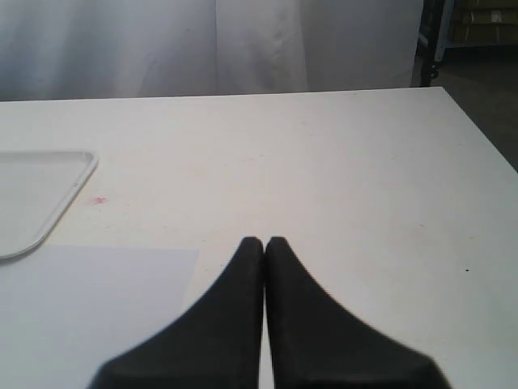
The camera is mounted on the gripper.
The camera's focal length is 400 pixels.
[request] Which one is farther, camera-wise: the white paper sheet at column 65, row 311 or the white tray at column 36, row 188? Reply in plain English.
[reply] Of the white paper sheet at column 65, row 311 and the white tray at column 36, row 188, the one farther from the camera is the white tray.
